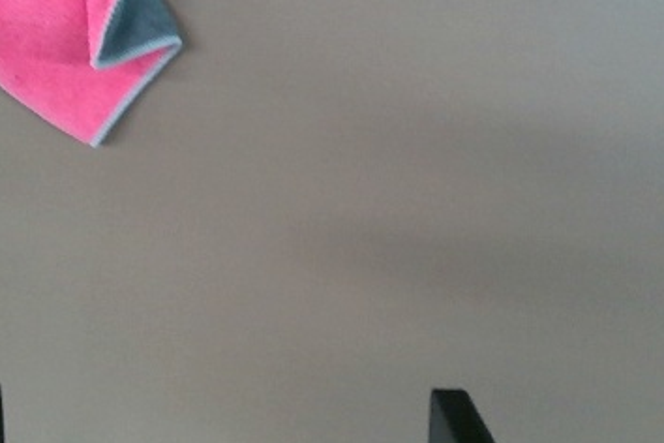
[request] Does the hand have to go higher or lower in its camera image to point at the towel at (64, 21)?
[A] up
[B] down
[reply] [A] up
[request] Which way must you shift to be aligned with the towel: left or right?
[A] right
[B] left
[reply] [B] left
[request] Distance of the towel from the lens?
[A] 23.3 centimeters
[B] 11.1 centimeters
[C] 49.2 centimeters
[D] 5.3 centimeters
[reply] [C] 49.2 centimeters
